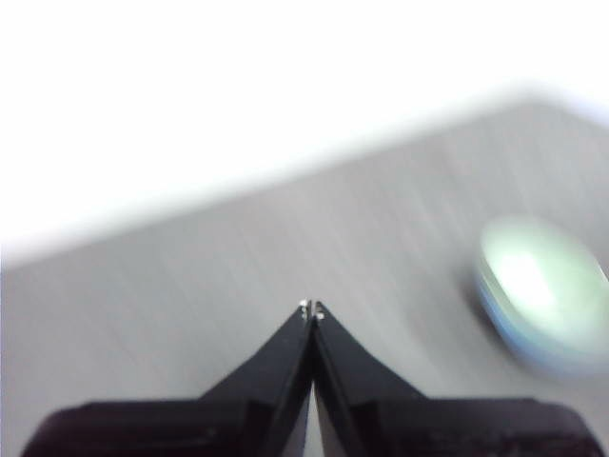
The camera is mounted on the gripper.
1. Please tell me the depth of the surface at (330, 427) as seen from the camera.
3.7 in
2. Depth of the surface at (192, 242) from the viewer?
27.0 in
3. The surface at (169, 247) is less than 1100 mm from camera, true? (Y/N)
Y
